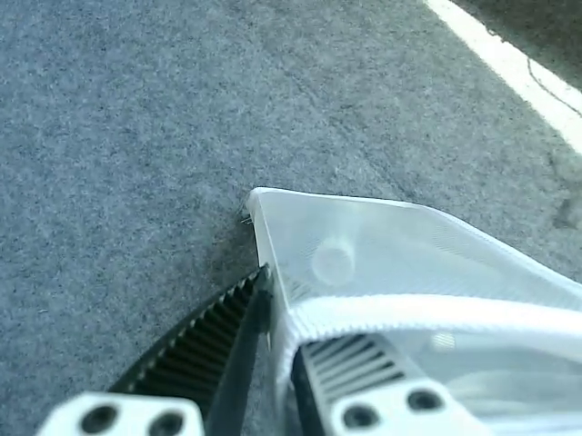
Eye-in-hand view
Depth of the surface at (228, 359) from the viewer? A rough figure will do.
About 9 cm.
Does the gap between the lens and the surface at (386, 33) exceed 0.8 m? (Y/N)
N.
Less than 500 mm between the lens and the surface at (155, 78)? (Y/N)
Y.
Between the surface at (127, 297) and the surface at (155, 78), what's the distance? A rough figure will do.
About 18 cm.
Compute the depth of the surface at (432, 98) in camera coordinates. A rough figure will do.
About 34 cm.
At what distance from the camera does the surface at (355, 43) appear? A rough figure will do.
About 35 cm.
